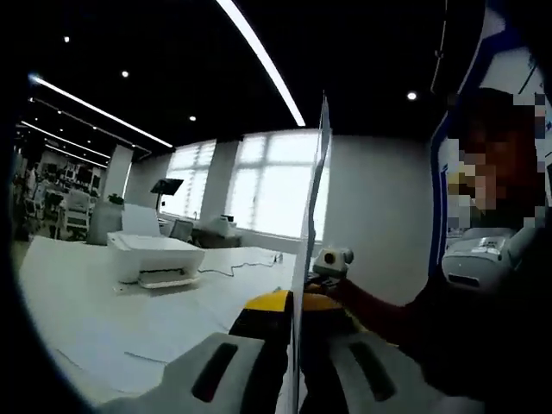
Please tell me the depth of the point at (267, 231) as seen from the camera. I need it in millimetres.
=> 2816 mm
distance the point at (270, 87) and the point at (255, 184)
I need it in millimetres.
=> 1617 mm
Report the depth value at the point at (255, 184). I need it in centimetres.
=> 304.7 cm
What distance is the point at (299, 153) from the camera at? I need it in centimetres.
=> 288.3 cm
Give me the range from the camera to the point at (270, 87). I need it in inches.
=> 90.4 in
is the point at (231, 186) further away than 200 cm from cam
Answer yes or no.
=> Yes
